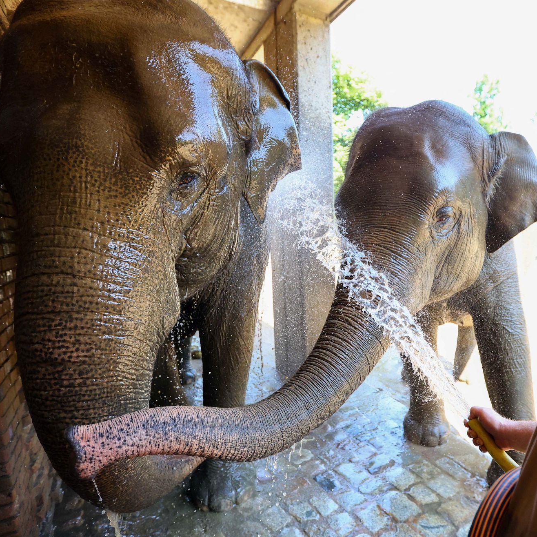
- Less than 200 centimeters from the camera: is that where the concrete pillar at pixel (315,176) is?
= No.
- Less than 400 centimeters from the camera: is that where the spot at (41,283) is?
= Yes.
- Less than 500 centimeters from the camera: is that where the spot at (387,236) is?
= Yes.
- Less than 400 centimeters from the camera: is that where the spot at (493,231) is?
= Yes.
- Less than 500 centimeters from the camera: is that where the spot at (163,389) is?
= Yes.
